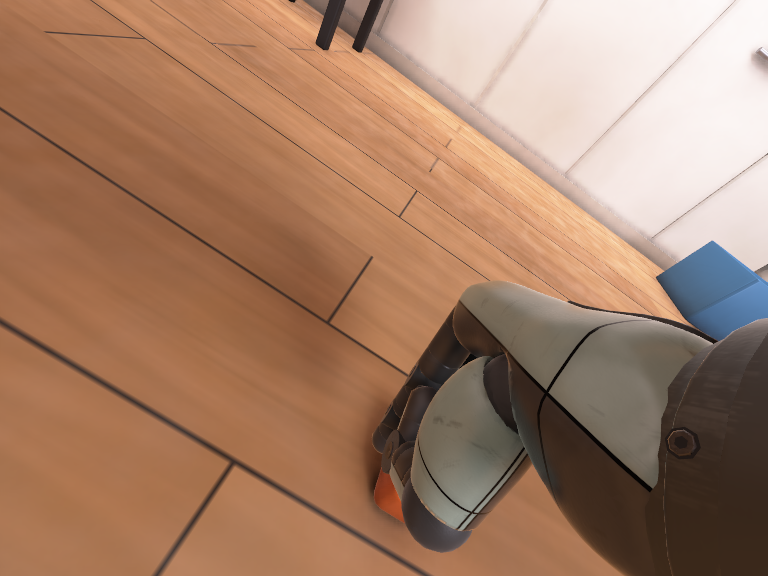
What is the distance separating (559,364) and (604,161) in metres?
1.427

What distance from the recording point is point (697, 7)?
0.916m

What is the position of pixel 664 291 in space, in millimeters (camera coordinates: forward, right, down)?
(1050, 904, 11)

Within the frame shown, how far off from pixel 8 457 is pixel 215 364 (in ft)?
0.294

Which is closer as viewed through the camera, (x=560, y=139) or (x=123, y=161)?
(x=123, y=161)

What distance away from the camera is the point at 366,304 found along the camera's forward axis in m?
0.313

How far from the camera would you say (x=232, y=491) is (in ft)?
0.560

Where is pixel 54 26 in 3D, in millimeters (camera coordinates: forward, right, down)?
(348, -353, -280)

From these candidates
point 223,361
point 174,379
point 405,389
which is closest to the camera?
point 405,389

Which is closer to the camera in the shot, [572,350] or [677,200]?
[572,350]

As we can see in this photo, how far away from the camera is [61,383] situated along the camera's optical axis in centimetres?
16.4

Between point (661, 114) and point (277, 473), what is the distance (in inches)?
57.74

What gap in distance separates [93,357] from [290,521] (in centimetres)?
13.9

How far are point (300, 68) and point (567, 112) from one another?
0.945 meters

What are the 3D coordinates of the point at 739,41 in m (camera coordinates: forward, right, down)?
(0.928, 1.013, -0.702)

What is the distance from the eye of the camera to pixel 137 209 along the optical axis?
9.95 inches

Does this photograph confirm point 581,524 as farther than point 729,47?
No

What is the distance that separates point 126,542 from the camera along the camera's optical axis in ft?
0.463

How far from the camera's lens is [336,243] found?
35.1 centimetres

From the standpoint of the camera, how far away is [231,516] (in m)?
0.164

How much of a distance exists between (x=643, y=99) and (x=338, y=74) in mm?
994

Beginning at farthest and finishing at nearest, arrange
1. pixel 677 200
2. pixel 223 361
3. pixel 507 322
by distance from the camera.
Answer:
pixel 677 200 > pixel 223 361 > pixel 507 322

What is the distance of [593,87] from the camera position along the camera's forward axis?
107.4cm
